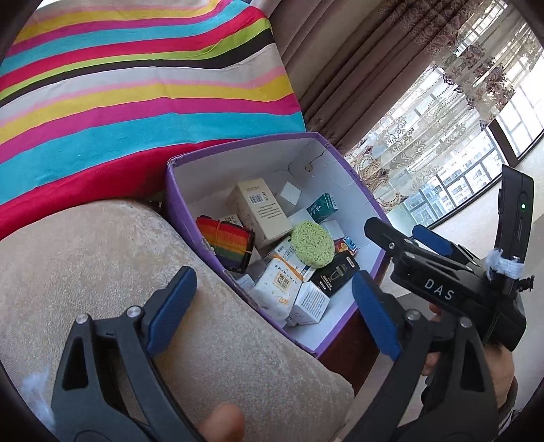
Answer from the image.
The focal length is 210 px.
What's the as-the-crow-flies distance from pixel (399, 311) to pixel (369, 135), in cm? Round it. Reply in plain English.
distance from pixel (399, 311) to pixel (369, 135) is roughly 113 cm
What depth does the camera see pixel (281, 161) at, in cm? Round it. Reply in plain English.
The distance from the camera to pixel (281, 161) is 40 cm.
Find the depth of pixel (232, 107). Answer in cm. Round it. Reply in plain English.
From where the picture was taken, pixel (232, 107) is about 30 cm away.
